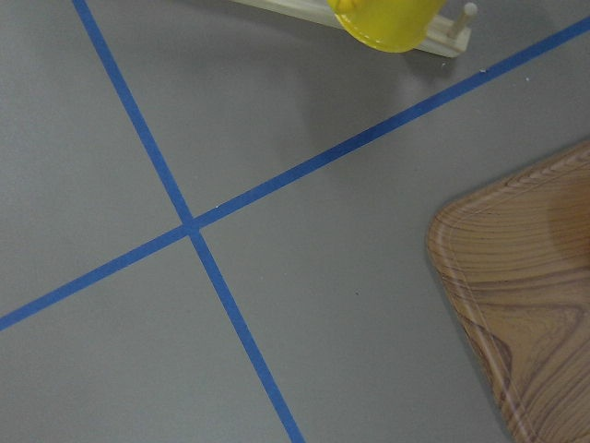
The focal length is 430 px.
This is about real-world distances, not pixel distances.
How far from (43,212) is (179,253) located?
12.1cm

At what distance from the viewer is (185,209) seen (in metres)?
0.358

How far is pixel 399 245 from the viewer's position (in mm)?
351

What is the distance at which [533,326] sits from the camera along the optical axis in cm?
33.7

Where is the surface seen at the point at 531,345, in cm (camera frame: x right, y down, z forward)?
(18.7, 9.7, 33.8)

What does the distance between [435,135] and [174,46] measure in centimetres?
22.8

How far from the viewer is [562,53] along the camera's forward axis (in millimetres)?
345

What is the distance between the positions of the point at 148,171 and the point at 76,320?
0.141 metres

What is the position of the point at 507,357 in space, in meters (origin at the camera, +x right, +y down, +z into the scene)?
(0.168, 0.106, 0.339)

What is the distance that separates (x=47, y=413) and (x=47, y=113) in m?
0.255

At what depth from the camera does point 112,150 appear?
1.178ft

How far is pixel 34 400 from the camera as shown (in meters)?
0.364

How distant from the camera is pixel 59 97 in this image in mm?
360

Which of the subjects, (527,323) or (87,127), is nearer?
(527,323)

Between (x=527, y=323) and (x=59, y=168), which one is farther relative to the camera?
(x=59, y=168)

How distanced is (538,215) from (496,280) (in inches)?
2.37

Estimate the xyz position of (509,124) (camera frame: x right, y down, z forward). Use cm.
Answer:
(17.4, -8.0, 34.7)

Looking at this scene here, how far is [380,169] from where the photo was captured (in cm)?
35.1

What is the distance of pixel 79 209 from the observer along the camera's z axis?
0.361m

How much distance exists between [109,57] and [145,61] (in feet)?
0.101
